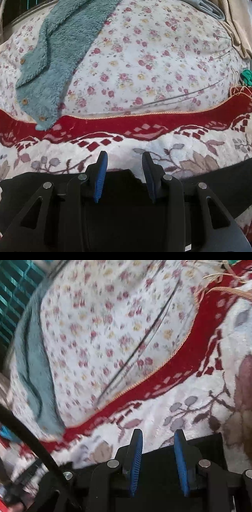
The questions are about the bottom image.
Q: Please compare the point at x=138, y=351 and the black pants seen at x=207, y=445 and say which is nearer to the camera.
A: The black pants seen at x=207, y=445 sits closer.
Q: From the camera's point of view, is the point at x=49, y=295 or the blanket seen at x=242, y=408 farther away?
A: The more distant is the point at x=49, y=295.
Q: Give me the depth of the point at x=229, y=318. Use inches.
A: It's about 7.6 inches away.
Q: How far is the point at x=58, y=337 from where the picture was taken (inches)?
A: 22.6 inches, roughly.
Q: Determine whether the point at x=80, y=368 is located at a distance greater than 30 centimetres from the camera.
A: Yes
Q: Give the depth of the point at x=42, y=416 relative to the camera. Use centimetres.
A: It's roughly 74.1 centimetres from the lens.
